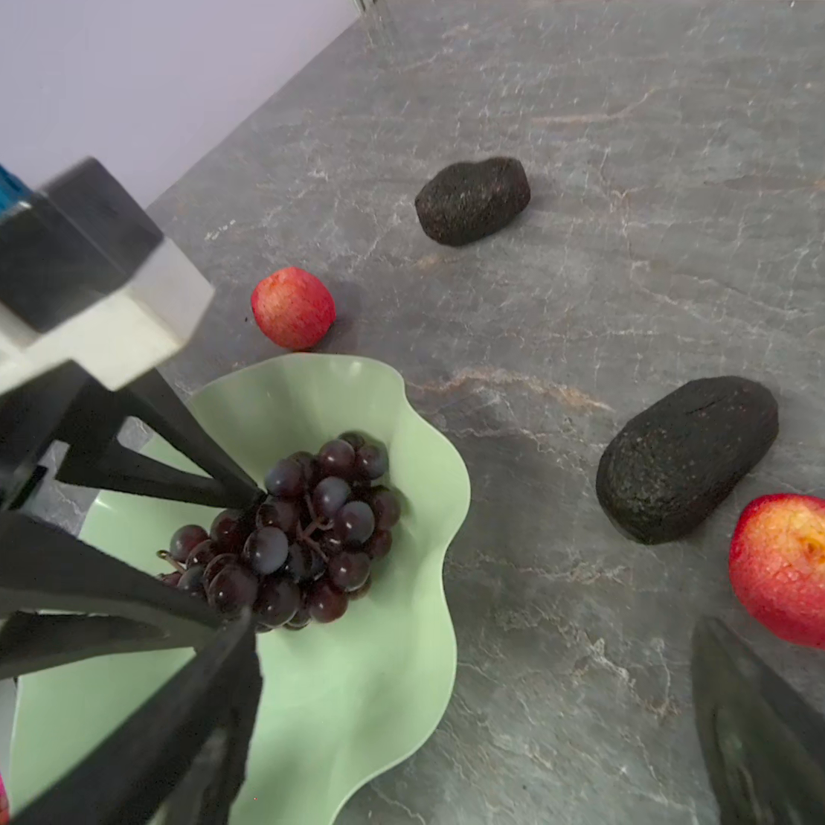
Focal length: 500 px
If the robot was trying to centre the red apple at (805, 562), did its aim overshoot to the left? yes
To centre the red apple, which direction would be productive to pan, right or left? right
